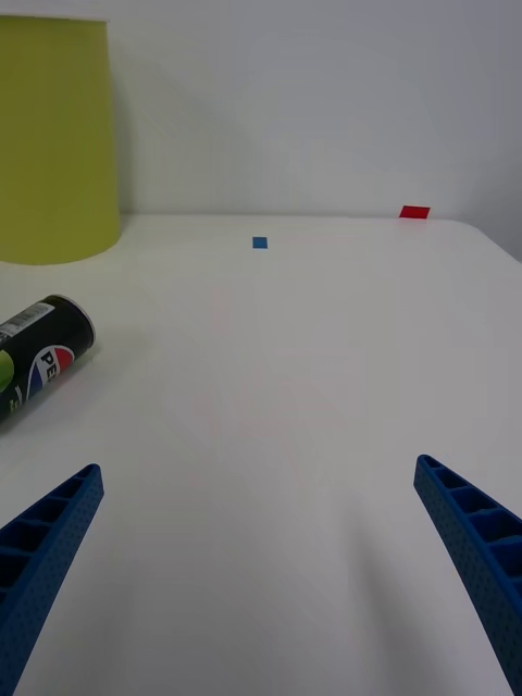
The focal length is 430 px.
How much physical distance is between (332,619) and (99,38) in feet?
1.663

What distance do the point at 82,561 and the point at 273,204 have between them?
53.9 centimetres

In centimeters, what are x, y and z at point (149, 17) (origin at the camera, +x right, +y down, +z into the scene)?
(-12.3, -38.5, 48.7)

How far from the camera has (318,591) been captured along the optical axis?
214 millimetres

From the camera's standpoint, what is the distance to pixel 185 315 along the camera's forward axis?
41.2 cm

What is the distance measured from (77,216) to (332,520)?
0.411 meters

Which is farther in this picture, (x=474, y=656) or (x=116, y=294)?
(x=116, y=294)

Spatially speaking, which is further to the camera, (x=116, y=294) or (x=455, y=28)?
(x=455, y=28)

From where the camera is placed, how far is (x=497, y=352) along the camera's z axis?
0.388m

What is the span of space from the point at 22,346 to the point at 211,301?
0.193 metres

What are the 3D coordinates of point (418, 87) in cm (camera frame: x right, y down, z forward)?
(21.0, -34.3, 54.9)

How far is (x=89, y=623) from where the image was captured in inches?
7.78

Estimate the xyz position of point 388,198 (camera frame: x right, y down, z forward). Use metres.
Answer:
(0.199, -0.230, 0.640)

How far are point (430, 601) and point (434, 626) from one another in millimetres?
11

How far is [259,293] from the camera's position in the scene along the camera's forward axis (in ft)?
1.492

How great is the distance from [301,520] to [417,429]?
116 mm

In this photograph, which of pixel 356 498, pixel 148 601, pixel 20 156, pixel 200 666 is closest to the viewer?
pixel 200 666

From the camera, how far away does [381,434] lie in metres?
0.302

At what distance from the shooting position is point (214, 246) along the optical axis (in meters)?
0.547

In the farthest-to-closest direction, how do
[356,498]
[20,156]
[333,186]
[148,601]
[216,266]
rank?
[333,186], [216,266], [20,156], [356,498], [148,601]

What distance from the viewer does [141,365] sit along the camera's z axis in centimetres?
35.0

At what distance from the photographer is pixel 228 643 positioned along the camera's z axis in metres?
0.194

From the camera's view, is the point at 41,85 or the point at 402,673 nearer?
the point at 402,673
